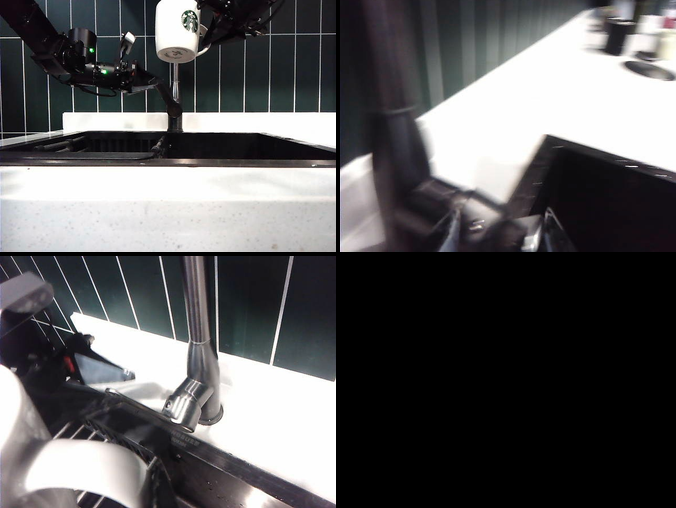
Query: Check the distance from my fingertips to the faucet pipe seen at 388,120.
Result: ~3.5 inches.
